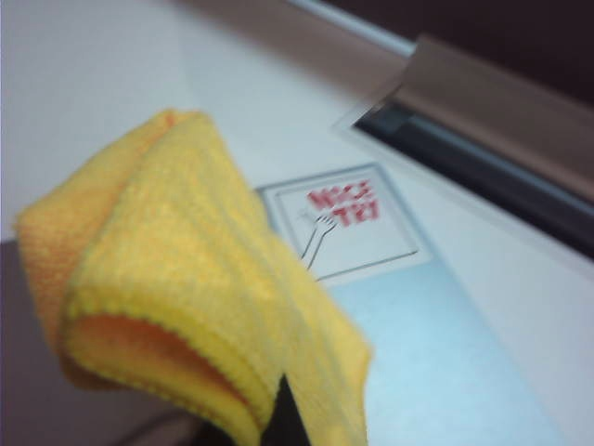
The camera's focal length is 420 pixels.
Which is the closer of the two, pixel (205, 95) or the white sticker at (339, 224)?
Pretty sure it's the white sticker at (339, 224).
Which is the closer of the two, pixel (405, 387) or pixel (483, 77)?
Pretty sure it's pixel (405, 387).
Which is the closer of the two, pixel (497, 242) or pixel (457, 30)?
Pretty sure it's pixel (497, 242).
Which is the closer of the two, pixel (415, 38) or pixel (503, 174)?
Pretty sure it's pixel (503, 174).
